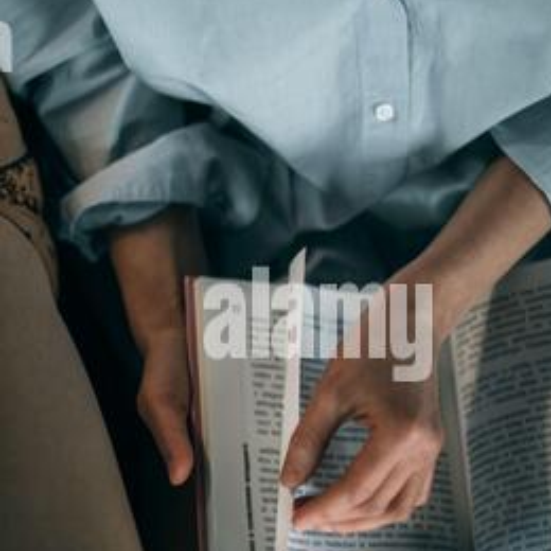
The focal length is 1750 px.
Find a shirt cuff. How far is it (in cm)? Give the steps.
Position in the image: (164, 185)
Opposite edges: (60, 217), (261, 157)
Size in the image = √((261 − 60)² + (217 − 157)²) = 210 px
True size ≈ 13.0 cm
Depth = focal length × true size / size in the image = 1750 × 13.0 / 210 = 108.3 cm
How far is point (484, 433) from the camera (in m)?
1.07
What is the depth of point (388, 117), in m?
1.06
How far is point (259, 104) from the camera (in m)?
1.05
